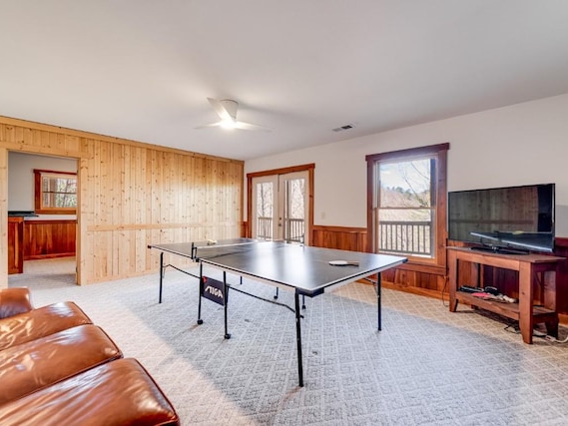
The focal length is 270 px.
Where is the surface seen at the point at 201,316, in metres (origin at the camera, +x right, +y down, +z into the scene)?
(-0.93, 1.16, 3.03)

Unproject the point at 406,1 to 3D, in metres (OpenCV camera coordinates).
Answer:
(0.74, -1.28, 1.69)

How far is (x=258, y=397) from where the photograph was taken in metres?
1.78

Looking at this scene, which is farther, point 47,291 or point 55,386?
point 47,291

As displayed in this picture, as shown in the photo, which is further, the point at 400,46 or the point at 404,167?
the point at 404,167

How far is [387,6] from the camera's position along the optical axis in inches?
67.5

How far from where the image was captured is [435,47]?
7.04 feet

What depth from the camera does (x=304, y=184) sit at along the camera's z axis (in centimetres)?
555

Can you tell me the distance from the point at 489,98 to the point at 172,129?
4122 millimetres

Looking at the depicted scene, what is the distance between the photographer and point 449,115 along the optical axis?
11.9 feet

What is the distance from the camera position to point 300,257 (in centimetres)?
269

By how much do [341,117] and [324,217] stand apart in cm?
200

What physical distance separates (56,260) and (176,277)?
3837 millimetres

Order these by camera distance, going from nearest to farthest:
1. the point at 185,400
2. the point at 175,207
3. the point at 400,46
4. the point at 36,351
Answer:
1. the point at 36,351
2. the point at 185,400
3. the point at 400,46
4. the point at 175,207

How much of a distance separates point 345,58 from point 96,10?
1.80m

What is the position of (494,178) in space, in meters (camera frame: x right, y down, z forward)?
(2.57, -0.43, 3.43)

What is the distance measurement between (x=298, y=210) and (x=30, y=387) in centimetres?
485

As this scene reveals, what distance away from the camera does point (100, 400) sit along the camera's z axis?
3.19 ft

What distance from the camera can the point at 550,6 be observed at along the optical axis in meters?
1.75

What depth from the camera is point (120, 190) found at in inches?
185

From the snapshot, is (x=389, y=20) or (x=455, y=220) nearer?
(x=389, y=20)

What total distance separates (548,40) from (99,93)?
13.2ft

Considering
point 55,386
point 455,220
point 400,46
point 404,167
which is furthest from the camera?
point 404,167
